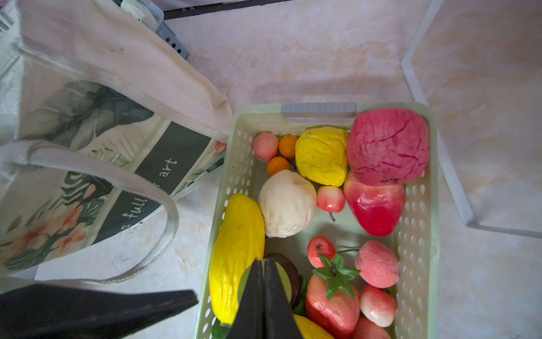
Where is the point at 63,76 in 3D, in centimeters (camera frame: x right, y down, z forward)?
(-13.5, -5.3, 12.8)

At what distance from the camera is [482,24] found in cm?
23.8

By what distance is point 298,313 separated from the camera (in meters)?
0.214

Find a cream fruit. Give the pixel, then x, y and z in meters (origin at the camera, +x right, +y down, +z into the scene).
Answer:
(285, 202), at (0.025, 0.044, 0.214)

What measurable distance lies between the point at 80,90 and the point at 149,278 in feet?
1.086

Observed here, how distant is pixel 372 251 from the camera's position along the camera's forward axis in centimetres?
20.3

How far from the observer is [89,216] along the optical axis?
8.49 inches

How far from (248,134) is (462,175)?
261mm

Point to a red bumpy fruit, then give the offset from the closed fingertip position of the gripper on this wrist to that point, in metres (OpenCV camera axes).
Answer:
[386,147], offset (0.102, -0.061, 0.061)

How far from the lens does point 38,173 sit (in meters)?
0.133

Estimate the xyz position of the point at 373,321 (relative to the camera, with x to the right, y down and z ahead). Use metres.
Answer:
(0.114, 0.155, 0.195)

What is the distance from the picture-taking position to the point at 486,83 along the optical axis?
8.88 inches

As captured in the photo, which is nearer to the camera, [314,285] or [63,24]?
[63,24]

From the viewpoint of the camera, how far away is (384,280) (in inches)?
7.58

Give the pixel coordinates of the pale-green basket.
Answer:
[239,176]

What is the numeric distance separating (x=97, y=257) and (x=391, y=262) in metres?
0.538

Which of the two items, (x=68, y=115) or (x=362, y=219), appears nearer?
(x=68, y=115)

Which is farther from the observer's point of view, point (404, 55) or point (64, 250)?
point (404, 55)

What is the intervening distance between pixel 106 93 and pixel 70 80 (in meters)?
0.026

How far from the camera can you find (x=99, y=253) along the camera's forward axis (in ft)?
1.330
